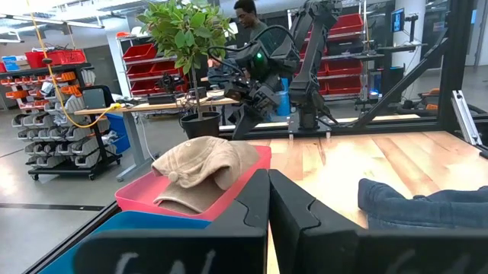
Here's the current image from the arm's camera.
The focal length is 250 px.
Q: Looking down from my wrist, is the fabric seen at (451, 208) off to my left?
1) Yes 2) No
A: 2
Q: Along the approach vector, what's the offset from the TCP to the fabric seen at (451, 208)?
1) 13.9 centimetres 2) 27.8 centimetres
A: 1
